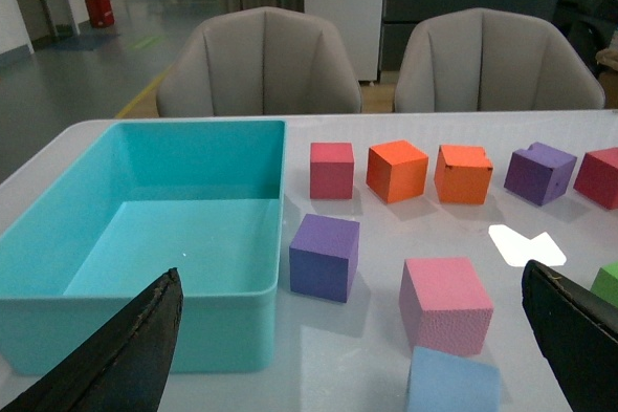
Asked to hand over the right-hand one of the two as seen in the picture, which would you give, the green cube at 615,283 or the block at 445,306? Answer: the green cube
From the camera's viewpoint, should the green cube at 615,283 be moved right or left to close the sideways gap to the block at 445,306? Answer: left
